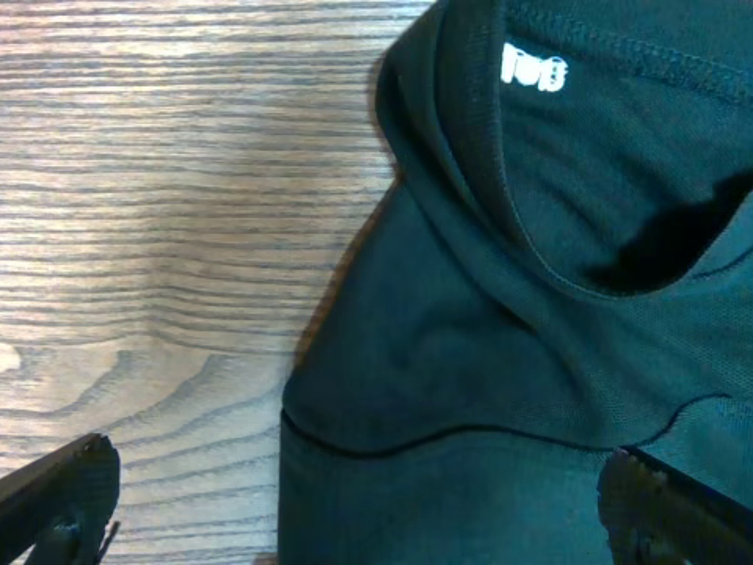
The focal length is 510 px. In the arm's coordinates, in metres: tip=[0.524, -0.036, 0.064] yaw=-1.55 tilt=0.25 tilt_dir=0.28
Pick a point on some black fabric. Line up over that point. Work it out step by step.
Black fabric: at (600, 303)
Spot straight below the gripper: (372, 350)
Offset right in the image ≈ 0.062 m
Offset up in the image ≈ 0.019 m
Image right, in the arm's axes = (cos(yaw), sin(yaw)) = (cos(-1.55), sin(-1.55)) = (0.021, -1.000)
Image up, in the arm's axes = (-sin(yaw), cos(yaw)) = (1.000, 0.021)
Move = offset right × image right + offset up × image up = 0.062 × (0.021, -1.000) + 0.019 × (1.000, 0.021) = (0.020, -0.062) m
Goal = tip + move = (0.524, -0.036) + (0.020, -0.062) = (0.544, -0.098) m
Distance to move = √(0.020² + (-0.062)²) = 0.065 m
Lined up already (within 0.02 m)? 0.065 ≥ 0.02, so no
